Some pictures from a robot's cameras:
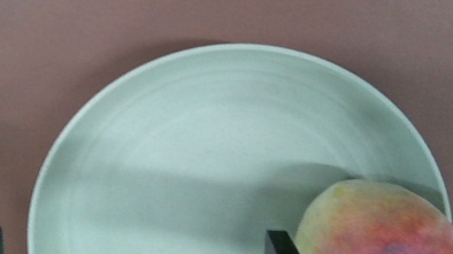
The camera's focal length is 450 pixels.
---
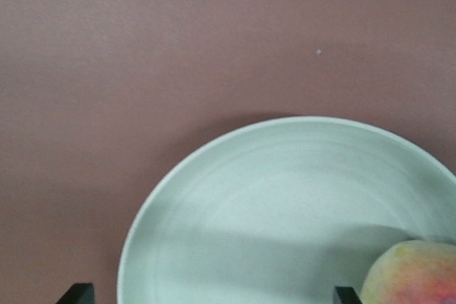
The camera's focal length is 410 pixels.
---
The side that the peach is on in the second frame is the right.
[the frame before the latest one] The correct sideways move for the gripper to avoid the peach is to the left.
